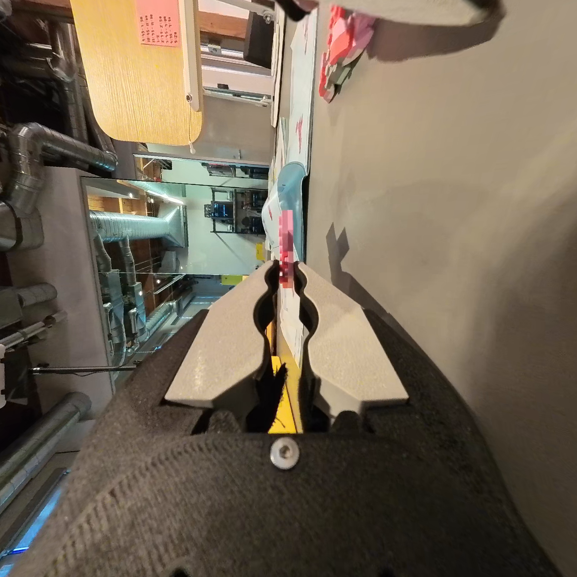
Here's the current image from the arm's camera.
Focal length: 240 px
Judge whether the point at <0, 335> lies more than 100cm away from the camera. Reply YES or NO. YES
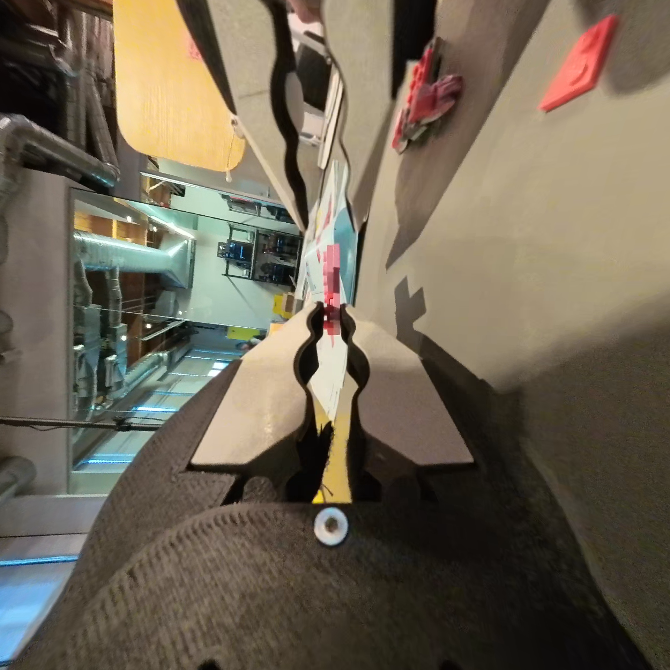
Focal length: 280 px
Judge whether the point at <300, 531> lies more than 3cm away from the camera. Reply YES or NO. YES
